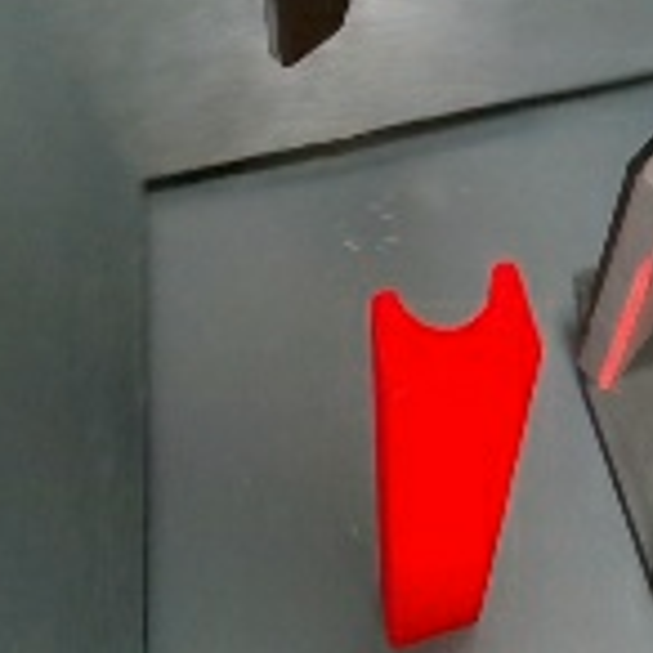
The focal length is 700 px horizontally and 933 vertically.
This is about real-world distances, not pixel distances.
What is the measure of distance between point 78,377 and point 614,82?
12.81 inches

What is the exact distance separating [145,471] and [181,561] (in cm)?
3.9

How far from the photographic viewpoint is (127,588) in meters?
0.29

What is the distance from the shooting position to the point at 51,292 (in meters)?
0.33

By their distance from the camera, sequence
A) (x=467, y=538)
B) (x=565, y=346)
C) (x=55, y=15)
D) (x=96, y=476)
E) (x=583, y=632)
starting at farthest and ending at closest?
(x=55, y=15) > (x=565, y=346) > (x=96, y=476) > (x=583, y=632) > (x=467, y=538)

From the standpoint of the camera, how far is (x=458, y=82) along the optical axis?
15.84 inches

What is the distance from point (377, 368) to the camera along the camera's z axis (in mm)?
173

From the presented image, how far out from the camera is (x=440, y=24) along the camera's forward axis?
397 millimetres

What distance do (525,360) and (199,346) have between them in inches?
8.79

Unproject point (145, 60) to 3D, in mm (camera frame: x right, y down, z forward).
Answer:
(-98, -110, 392)

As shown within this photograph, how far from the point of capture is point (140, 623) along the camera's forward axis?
0.29 meters

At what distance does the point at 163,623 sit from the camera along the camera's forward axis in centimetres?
29.9

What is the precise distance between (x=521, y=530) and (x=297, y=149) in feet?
0.69

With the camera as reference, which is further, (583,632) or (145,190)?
(145,190)

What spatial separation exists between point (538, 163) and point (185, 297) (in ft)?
0.68

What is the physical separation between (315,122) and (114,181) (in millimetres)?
112

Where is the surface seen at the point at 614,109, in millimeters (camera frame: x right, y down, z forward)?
(176, -100, 410)

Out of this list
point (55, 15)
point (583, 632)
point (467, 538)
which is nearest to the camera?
point (467, 538)

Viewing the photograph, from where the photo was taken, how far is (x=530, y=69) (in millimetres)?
404

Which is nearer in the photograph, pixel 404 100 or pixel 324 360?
pixel 324 360

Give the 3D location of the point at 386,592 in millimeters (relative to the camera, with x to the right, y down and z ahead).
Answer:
(23, 73, 257)

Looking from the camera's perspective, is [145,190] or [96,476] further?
[145,190]

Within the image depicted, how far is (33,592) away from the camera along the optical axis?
0.27m
